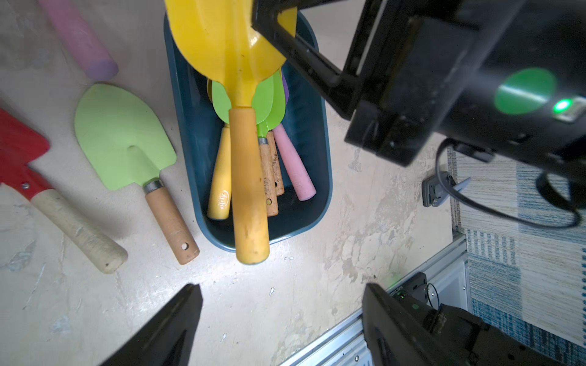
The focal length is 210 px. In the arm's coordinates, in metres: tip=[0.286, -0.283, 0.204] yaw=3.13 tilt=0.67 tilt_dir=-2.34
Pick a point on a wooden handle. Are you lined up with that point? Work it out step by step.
Wooden handle: at (106, 254)
Going straight down, the gripper lands at: (251, 260)
Gap right in the image ≈ -0.095 m
Gap up in the image ≈ -0.011 m, after correcting for the viewing angle (in raw pixels, the point is above the landing spot)
Image right, in the arm's axes = (cos(yaw), sin(yaw)) = (cos(3.13), sin(3.13)) = (-1.000, 0.012)
Image up, in the arm's axes = (-sin(yaw), cos(yaw)) = (-0.012, -1.000)
Move = gap right · image right + gap up · image up = -0.095 · (-1.000, 0.012) + (-0.011) · (-0.012, -1.000) = (0.095, 0.010) m
Target = tip + move = (0.286, -0.283) + (0.095, 0.010) = (0.381, -0.273) m
Length of the move = √(0.095² + 0.010²) = 0.096 m
Lined up (within 0.02 m)? 0.096 ≥ 0.02, so no
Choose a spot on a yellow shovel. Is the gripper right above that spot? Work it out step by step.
Yellow shovel: at (220, 44)
Going straight down, the gripper lands at: (251, 260)
Gap right in the image ≈ -0.021 m
Gap up in the image ≈ 0.118 m
Image right, in the arm's axes = (cos(yaw), sin(yaw)) = (cos(3.13), sin(3.13)) = (-1.000, 0.012)
Image up, in the arm's axes = (-sin(yaw), cos(yaw)) = (-0.012, -1.000)
Move = gap right · image right + gap up · image up = -0.021 · (-1.000, 0.012) + 0.118 · (-0.012, -1.000) = (0.020, -0.118) m
Target = tip + move = (0.286, -0.283) + (0.020, -0.118) = (0.306, -0.401) m
Length of the move = √(0.020² + (-0.118)²) = 0.120 m
Lined up (within 0.02 m)? 0.120 ≥ 0.02, so no
